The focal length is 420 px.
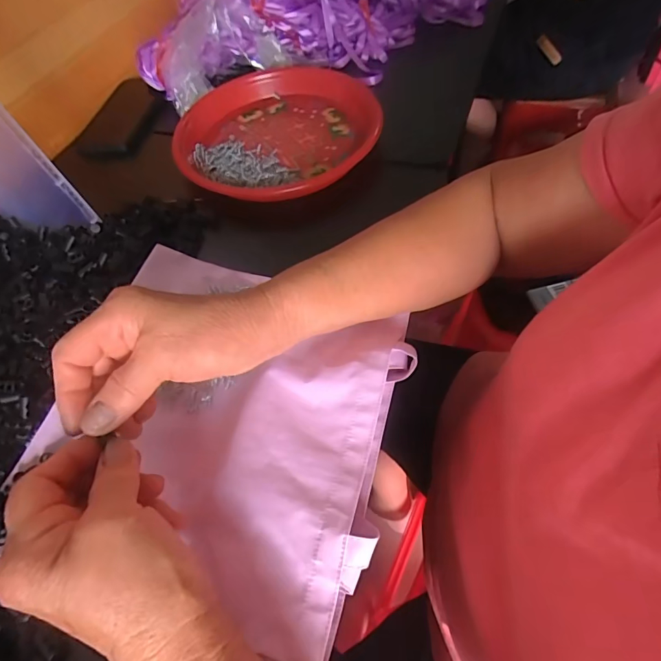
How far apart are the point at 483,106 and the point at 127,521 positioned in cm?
128.1

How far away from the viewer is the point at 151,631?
179 mm

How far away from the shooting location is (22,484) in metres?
0.207

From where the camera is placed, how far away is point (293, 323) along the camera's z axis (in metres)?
0.264

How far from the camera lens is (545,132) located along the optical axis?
1.135 metres

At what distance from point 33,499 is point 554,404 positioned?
272mm

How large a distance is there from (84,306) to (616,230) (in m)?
0.394

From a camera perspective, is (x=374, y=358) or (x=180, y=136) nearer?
(x=374, y=358)

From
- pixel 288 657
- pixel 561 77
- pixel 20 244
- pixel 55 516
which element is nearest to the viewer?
pixel 55 516

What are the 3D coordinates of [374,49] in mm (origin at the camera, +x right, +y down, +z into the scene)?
(63, -403, 601)

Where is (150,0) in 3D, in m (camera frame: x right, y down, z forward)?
(-0.272, -0.497, 0.632)

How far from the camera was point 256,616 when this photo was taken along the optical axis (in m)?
0.239

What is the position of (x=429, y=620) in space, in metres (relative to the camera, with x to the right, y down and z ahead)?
(0.092, 0.270, 0.390)

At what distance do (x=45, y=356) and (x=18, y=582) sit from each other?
0.694 ft

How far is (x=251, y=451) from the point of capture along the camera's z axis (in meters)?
0.282

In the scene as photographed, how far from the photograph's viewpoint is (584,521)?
7.66 inches

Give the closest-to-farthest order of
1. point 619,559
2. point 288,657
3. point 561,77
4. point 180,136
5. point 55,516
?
point 619,559 → point 55,516 → point 288,657 → point 180,136 → point 561,77

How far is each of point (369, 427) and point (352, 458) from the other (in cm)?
2.4

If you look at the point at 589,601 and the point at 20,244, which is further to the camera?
the point at 20,244

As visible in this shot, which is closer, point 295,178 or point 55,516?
point 55,516

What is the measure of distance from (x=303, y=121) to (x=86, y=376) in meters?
0.415

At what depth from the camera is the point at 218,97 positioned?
53.6cm

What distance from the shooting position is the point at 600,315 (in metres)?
0.220
